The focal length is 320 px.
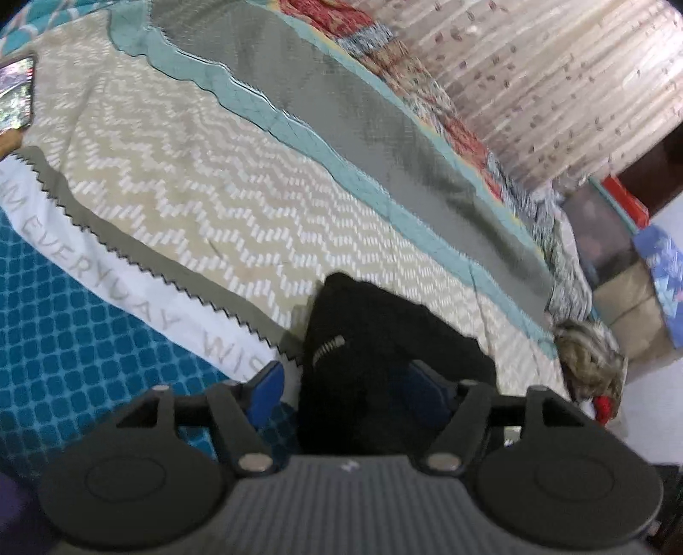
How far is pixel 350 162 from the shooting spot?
1.523 feet

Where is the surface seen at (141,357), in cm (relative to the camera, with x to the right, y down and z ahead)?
(-10.5, 3.3, 13.3)

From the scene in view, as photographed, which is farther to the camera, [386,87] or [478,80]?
[478,80]

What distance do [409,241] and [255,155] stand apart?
25.5 centimetres

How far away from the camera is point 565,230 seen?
42.52 inches

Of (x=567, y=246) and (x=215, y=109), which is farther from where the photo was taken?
(x=567, y=246)

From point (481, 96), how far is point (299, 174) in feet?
3.866

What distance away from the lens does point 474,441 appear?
0.065 meters

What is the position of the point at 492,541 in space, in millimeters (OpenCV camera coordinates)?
(24, 42, 37)

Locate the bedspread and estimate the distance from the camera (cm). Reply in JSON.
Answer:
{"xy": [179, 179], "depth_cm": 20.7}

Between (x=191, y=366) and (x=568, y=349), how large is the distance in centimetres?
84.3

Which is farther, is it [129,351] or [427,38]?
[427,38]

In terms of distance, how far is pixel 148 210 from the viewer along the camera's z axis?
176 mm

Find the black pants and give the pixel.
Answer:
[384,363]

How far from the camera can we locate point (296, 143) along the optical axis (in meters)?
0.375

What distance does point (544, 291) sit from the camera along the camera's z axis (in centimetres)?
82.2

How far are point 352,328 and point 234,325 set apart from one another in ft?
0.245

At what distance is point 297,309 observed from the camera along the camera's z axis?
0.754 ft

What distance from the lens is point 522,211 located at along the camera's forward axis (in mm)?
1053
